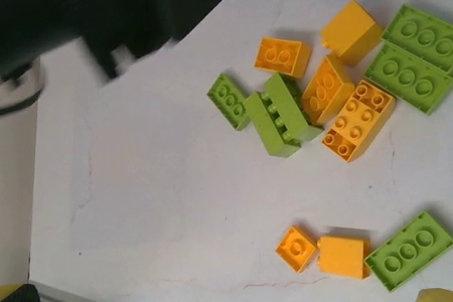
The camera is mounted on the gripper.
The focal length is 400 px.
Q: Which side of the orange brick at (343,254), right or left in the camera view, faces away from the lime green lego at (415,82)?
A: left
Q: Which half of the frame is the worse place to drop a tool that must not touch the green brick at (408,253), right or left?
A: right
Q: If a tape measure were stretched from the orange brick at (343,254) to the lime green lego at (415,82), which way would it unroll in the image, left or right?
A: right
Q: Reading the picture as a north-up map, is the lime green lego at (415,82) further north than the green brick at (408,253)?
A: yes
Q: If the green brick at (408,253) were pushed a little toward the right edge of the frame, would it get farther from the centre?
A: yes
